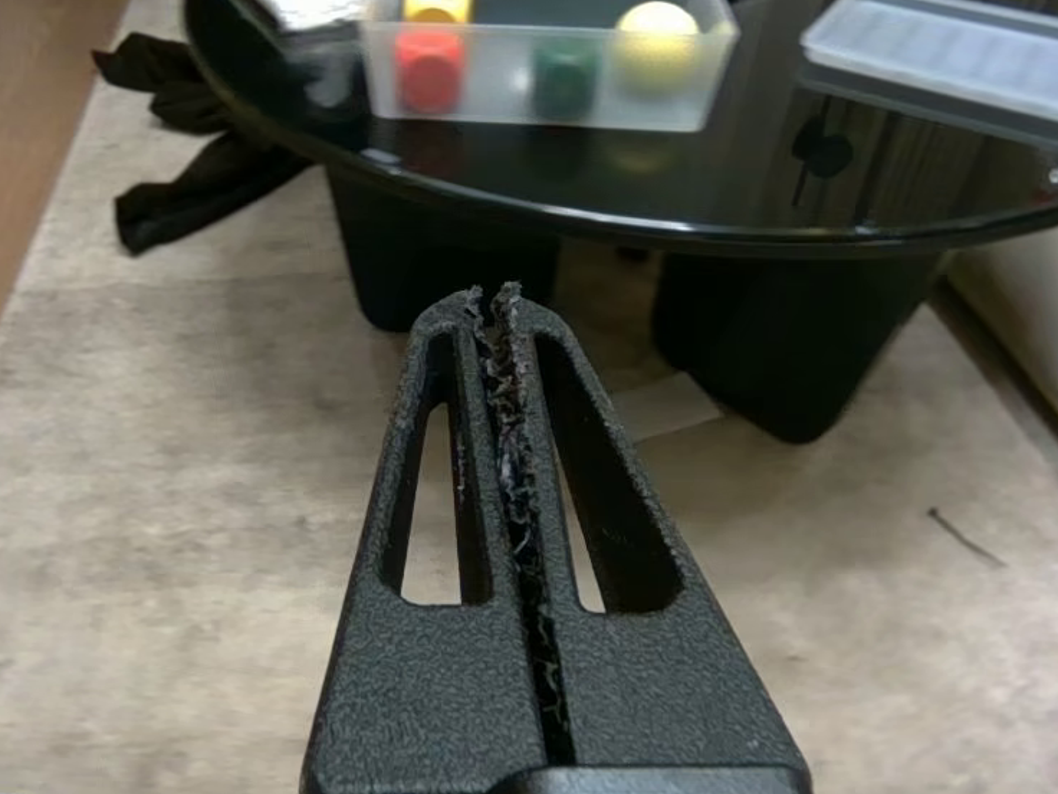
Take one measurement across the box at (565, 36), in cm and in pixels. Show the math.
Actual size ≈ 25.2 cm
Opposite edges: (361, 27), (733, 45)
Size in the image = √((733 − 361)² + (45 − 27)²) = 372 px
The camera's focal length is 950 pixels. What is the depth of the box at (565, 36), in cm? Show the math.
Distance = focal length × actual size ÷ size in the image = 950 × 25.2 ÷ 372 = 64.4 cm
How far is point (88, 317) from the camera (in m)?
1.188
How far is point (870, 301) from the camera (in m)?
0.842
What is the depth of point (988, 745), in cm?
75.6
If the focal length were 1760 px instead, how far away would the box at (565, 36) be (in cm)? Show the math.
Distance = focal length × actual size ÷ size in the image = 1760 × 25.2 ÷ 372 = 119.2 cm
